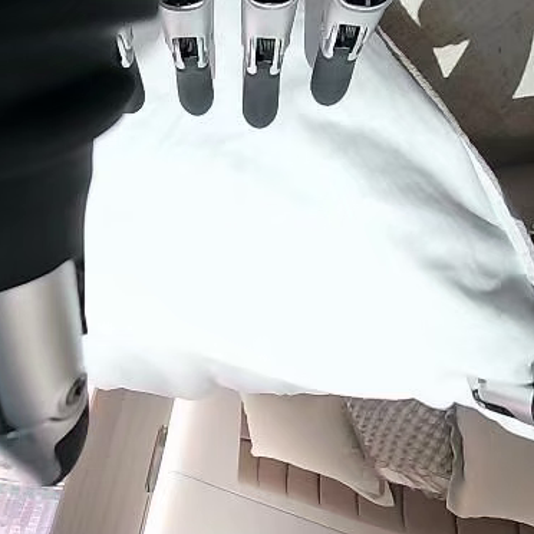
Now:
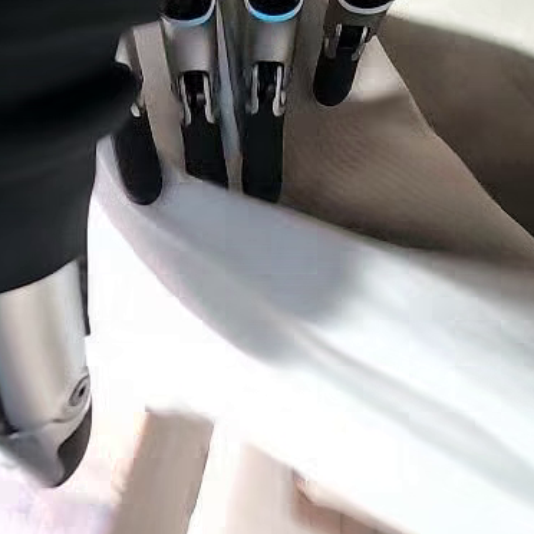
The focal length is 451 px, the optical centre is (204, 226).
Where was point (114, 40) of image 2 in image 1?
on the gripper
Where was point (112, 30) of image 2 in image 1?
on the gripper
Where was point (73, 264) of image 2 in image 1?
on the gripper
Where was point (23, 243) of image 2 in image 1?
on the gripper
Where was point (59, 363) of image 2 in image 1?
on the gripper
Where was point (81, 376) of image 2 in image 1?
on the gripper
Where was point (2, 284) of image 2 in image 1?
on the gripper
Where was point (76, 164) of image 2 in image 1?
on the gripper
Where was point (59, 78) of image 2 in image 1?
on the gripper
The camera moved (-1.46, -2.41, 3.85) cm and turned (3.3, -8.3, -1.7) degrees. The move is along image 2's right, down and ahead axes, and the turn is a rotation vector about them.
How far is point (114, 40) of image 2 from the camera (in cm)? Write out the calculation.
In image 1: it moves with the camera, so can't triangulate
Depth by eye ~ 7.1 cm
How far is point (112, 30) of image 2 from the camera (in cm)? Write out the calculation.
In image 1: it moves with the camera, so can't triangulate
Depth by eye ~ 6.9 cm
